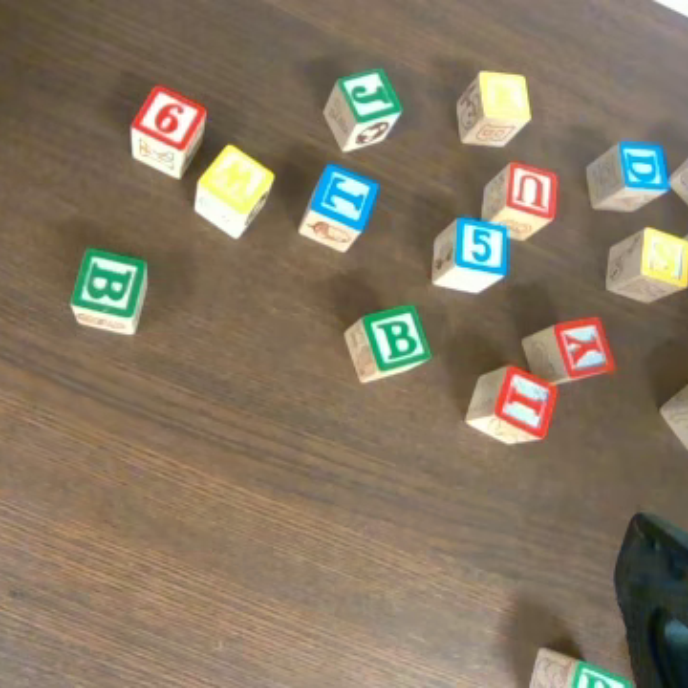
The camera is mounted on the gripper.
Straight-line distance, gripper fingertips to the wooden block at <648, 257>? Tell me briefly.
351 millimeters.
